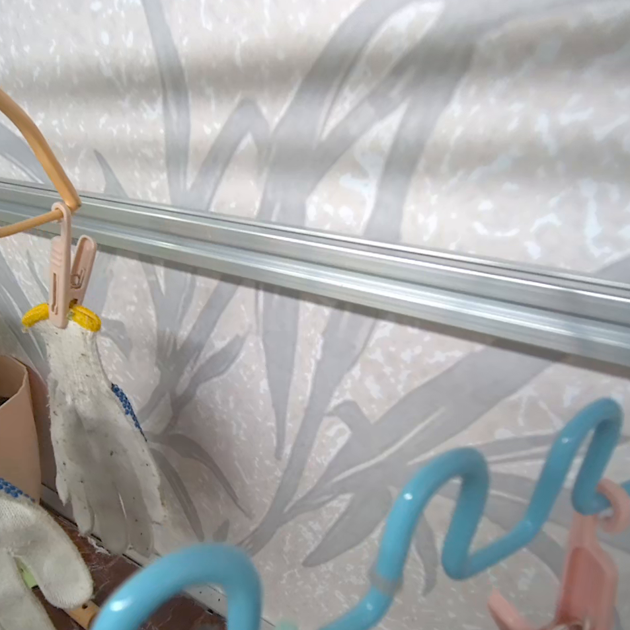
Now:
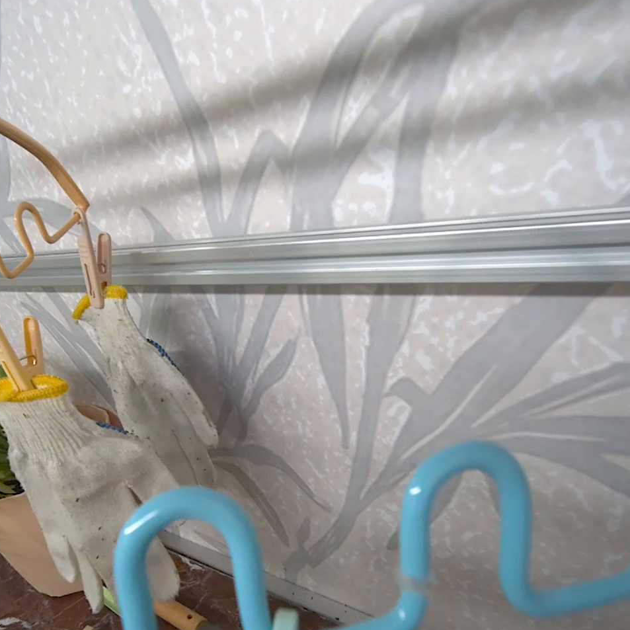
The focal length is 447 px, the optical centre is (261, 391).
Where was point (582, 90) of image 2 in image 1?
[587, 144]
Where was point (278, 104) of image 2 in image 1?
[266, 72]
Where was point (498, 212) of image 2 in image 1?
[477, 252]
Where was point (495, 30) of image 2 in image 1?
[514, 52]
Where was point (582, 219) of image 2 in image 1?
[561, 282]
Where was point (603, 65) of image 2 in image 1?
[614, 122]
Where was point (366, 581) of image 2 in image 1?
[276, 592]
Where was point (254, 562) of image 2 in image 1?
moved
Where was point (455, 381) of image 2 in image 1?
[401, 415]
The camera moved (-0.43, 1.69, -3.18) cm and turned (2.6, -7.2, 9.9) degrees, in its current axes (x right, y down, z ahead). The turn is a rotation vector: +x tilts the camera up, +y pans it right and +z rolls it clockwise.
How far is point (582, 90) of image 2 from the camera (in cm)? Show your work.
Same point in image 1: (587, 144)
Lens distortion: small, but non-square pixels can throw off triangulation
Depth ≈ 23.0 cm
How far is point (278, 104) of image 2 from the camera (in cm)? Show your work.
Same point in image 1: (266, 72)
Lens distortion: small, but non-square pixels can throw off triangulation
Depth ≈ 31.4 cm
